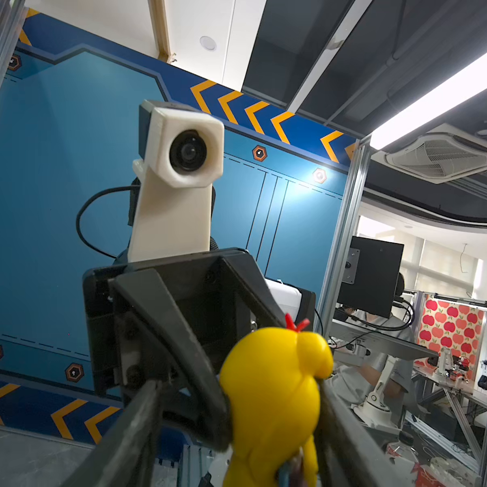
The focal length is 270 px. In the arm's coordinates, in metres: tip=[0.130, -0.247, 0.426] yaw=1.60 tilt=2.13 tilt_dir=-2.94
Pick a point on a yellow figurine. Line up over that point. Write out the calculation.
Yellow figurine: at (274, 366)
Spot straight below the gripper: (233, 396)
Error right in the picture ≈ 0.008 m
Error up in the picture ≈ -0.014 m (as if seen from straight overhead; perspective puts the point's pixel above the landing spot)
Picture right, in the arm's axes = (cos(yaw), sin(yaw)) = (cos(1.60), sin(1.60)) = (-0.029, 1.000)
Picture up, in the arm's axes = (-sin(yaw), cos(yaw)) = (-1.000, -0.029)
Move = error right × picture right + error up × picture up = 0.008 × (-0.029, 1.000) + (-0.014) × (-1.000, -0.029) = (0.014, 0.008) m
Target = tip + move = (0.130, -0.247) + (0.014, 0.008) = (0.144, -0.239) m
Distance to move = √(0.014² + 0.008²) = 0.016 m
Lined up before moving (within 0.02 m)? 0.016 < 0.02, so yes
